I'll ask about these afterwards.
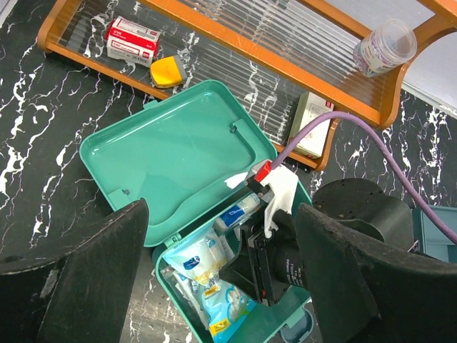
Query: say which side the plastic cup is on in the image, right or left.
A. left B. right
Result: B
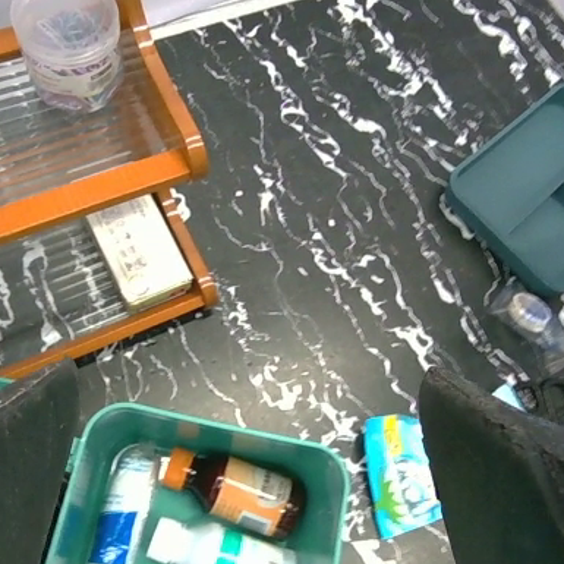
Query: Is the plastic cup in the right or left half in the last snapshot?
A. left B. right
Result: A
